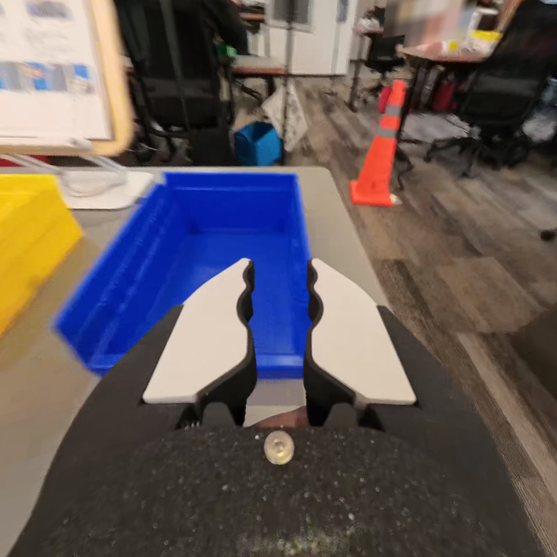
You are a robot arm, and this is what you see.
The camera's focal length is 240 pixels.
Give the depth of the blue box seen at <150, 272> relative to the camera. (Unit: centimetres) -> Roughly 31.8 cm
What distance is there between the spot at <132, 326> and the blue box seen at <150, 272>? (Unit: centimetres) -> Roughly 7.4 cm
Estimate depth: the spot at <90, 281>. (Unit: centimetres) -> Roughly 22.6 cm
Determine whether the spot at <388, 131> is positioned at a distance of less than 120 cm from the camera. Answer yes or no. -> No
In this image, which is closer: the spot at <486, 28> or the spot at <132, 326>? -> The spot at <132, 326>
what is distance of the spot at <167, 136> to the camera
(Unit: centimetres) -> Roughly 156.2 cm
